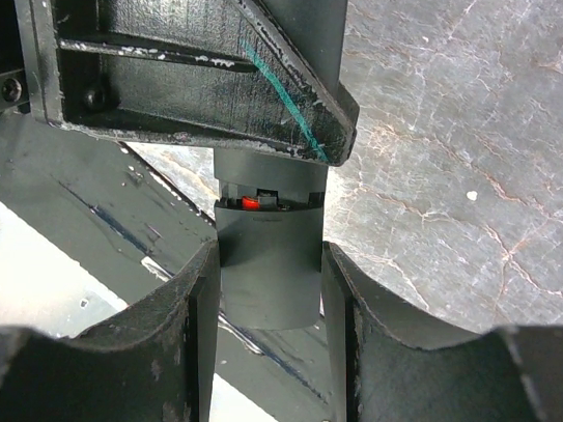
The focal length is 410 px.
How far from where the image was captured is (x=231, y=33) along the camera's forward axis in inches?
4.05

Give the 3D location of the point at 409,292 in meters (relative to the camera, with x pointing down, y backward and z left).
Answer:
(0.064, -0.322, -0.101)

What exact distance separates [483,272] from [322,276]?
0.230 meters

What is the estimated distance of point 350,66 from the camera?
0.266 metres

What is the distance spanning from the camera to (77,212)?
332 millimetres

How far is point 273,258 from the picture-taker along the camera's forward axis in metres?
0.144

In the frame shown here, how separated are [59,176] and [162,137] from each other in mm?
255

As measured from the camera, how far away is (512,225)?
291 mm

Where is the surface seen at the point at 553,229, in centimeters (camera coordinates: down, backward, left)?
(1.3, -28.9, -19.4)

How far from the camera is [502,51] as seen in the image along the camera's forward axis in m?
0.251

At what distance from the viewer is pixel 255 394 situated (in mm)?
376

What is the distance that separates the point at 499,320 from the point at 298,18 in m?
0.305

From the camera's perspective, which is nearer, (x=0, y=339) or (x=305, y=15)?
(x=0, y=339)

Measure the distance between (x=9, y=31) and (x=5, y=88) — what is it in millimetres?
15

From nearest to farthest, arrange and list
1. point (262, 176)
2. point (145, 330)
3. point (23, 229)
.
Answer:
point (145, 330) < point (262, 176) < point (23, 229)

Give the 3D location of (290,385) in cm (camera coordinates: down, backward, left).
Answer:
(15.7, -36.8, -0.8)

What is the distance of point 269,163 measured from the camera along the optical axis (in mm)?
129

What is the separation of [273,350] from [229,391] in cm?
6.5

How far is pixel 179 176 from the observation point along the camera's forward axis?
31.2cm

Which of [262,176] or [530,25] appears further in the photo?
[530,25]

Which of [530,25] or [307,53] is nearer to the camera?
[307,53]

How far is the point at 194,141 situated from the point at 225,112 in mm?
12

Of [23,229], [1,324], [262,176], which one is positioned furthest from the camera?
[1,324]
